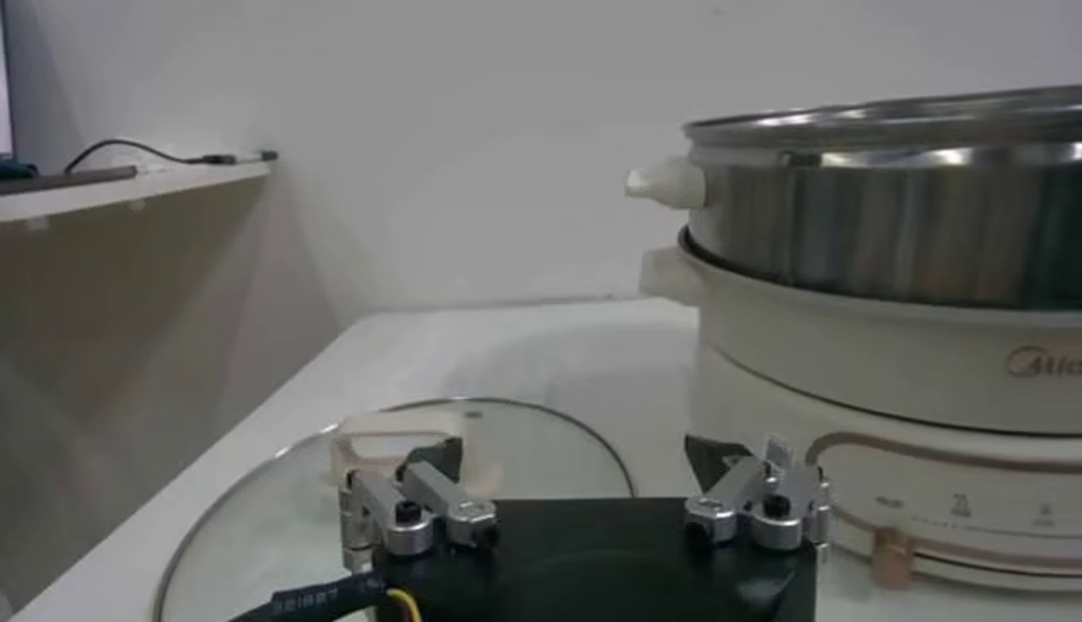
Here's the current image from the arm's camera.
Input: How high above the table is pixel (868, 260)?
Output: 166 mm
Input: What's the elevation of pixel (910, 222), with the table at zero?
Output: 183 mm
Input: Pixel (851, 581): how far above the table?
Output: 0 mm
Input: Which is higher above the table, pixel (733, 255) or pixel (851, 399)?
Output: pixel (733, 255)
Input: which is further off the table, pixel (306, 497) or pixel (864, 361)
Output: pixel (864, 361)
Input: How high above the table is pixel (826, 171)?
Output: 203 mm
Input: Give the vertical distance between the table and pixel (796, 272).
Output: 156 mm
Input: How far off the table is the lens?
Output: 236 mm
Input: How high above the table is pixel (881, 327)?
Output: 136 mm
